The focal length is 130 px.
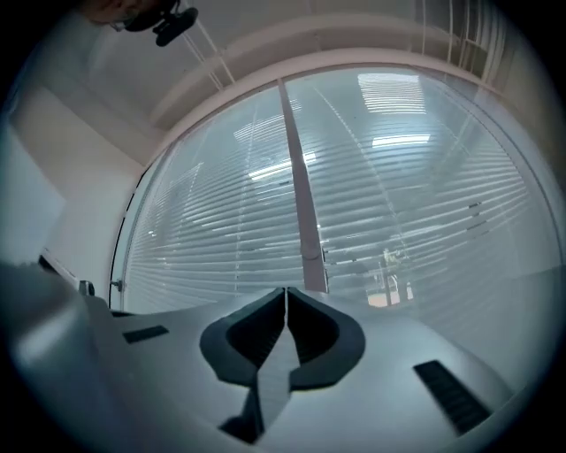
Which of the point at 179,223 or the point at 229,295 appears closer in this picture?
the point at 229,295

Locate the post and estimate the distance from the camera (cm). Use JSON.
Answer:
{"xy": [301, 195], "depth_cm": 27.1}

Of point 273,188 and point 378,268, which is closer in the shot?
point 378,268

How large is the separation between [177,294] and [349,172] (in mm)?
609

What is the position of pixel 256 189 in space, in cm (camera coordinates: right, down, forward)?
(-7.5, -9.8, 36.1)

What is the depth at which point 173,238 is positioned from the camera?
42.9cm

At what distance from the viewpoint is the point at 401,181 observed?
240mm

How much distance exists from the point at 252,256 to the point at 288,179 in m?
0.210

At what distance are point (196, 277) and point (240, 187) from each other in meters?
0.293

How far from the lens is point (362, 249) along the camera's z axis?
0.226m

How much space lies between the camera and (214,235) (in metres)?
0.354

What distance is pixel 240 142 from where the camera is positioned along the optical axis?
0.494 m

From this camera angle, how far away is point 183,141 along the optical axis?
87.9 cm

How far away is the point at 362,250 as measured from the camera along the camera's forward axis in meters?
0.225

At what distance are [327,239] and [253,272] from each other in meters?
0.172

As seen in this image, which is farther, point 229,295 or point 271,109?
point 271,109

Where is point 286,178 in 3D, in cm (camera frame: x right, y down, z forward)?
(0.5, -12.2, 33.9)

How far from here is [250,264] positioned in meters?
0.287
